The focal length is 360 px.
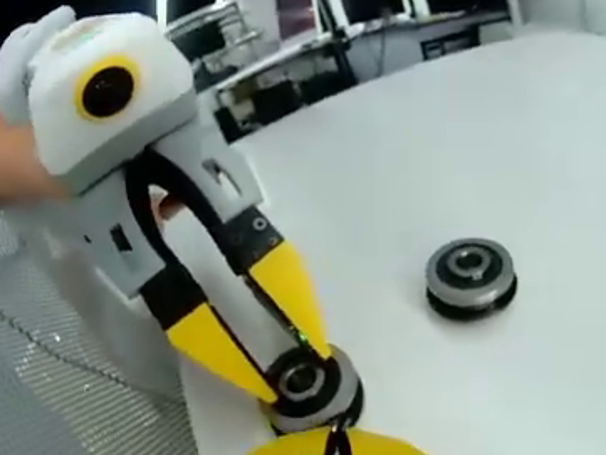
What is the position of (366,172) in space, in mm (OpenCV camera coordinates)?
(56, -50, 310)

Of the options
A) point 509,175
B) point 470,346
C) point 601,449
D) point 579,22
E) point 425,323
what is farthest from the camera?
point 579,22

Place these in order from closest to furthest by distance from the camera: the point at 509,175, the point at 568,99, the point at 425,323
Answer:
the point at 425,323, the point at 509,175, the point at 568,99

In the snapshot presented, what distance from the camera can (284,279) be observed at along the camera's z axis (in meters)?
0.140

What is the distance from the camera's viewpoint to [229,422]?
0.485ft

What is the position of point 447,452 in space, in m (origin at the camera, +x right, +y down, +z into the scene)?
(0.050, 0.080, 0.101)

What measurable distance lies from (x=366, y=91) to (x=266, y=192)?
13.71 inches

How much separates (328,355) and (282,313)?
0.025 metres

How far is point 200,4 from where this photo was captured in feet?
12.490

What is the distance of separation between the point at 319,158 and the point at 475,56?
0.514m

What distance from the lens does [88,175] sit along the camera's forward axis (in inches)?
4.37

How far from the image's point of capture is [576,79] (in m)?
0.366

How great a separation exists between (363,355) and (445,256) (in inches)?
2.40

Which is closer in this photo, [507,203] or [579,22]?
[507,203]

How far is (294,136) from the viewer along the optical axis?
1.613 ft

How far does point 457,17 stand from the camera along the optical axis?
1772 millimetres

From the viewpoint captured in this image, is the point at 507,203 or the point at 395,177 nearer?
the point at 507,203

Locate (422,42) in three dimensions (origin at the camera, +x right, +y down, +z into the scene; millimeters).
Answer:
(663, -1092, 1791)

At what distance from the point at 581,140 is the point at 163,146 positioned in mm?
317

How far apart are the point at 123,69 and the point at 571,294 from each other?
0.205 meters

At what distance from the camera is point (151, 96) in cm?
10.7

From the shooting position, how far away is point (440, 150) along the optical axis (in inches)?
11.80

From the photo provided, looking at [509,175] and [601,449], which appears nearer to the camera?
[601,449]
